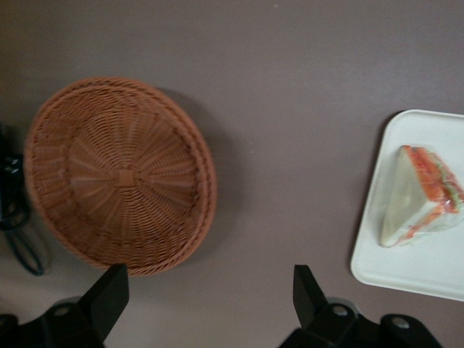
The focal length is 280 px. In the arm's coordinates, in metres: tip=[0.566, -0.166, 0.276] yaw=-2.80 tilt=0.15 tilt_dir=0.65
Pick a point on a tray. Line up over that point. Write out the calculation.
Tray: at (428, 269)
Going straight down, the gripper lands at: (250, 174)
Gap right in the picture ~ 0.269 m
Gap up in the picture ~ -0.142 m
Picture right, in the arm's axes = (cos(yaw), sin(yaw)) = (cos(-2.80), sin(-2.80)) = (-0.942, -0.335)
Picture up, in the arm's axes = (-sin(yaw), cos(yaw)) = (0.335, -0.942)
Move = gap right * picture right + gap up * picture up = 0.269 * (-0.942, -0.335) + (-0.142) * (0.335, -0.942) = (-0.301, 0.044) m
New position = tip + move = (0.566, -0.166) + (-0.301, 0.044) = (0.265, -0.122) m
Distance to move = sqrt((-0.301)**2 + 0.044**2) = 0.304 m
Lined up already (within 0.02 m)? 0.304 >= 0.02, so no
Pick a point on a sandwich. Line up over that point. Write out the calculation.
Sandwich: at (420, 196)
Going straight down, the gripper lands at: (250, 174)
Gap right in the picture ~ 0.211 m
Gap up in the picture ~ -0.010 m
Picture right, in the arm's axes = (cos(yaw), sin(yaw)) = (cos(-2.80), sin(-2.80)) = (-0.942, -0.335)
Picture up, in the arm's axes = (-sin(yaw), cos(yaw)) = (0.335, -0.942)
Move = gap right * picture right + gap up * picture up = 0.211 * (-0.942, -0.335) + (-0.010) * (0.335, -0.942) = (-0.202, -0.061) m
New position = tip + move = (0.566, -0.166) + (-0.202, -0.061) = (0.364, -0.227) m
Distance to move = sqrt((-0.202)**2 + (-0.061)**2) = 0.211 m
Lined up already (within 0.02 m)? 0.211 >= 0.02, so no
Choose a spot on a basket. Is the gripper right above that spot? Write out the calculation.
Basket: at (119, 175)
Going straight down, the gripper lands at: (250, 174)
Gap right in the picture ~ -0.205 m
Gap up in the picture ~ -0.001 m
Picture right, in the arm's axes = (cos(yaw), sin(yaw)) = (cos(-2.80), sin(-2.80)) = (-0.942, -0.335)
Picture up, in the arm's axes = (-sin(yaw), cos(yaw)) = (0.335, -0.942)
Move = gap right * picture right + gap up * picture up = -0.205 * (-0.942, -0.335) + (-0.001) * (0.335, -0.942) = (0.193, 0.070) m
New position = tip + move = (0.566, -0.166) + (0.193, 0.070) = (0.759, -0.096) m
Distance to move = sqrt(0.193**2 + 0.070**2) = 0.205 m
Lined up (within 0.02 m)? 0.205 >= 0.02, so no
